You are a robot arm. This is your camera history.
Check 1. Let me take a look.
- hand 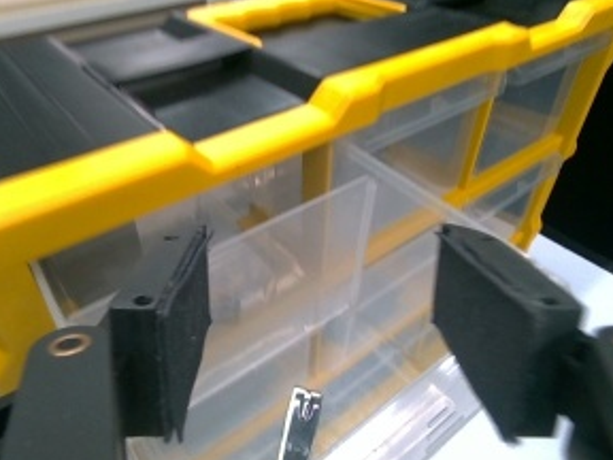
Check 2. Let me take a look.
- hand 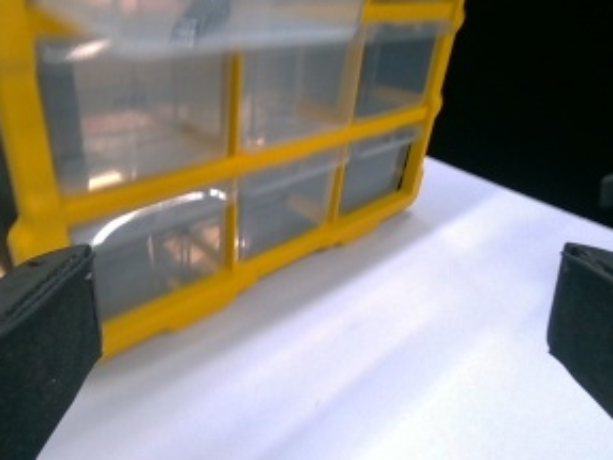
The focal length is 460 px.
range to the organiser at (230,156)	0.309 meters.
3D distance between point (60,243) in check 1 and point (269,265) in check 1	0.068 meters.
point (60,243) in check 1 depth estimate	0.124 meters.
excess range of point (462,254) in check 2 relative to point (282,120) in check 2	0.132 meters.
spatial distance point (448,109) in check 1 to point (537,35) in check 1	0.085 meters.
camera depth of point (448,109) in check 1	0.227 meters.
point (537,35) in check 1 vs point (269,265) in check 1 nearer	Point (269,265) in check 1.
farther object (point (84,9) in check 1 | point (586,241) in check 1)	Point (586,241) in check 1.
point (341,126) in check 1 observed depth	0.179 meters.
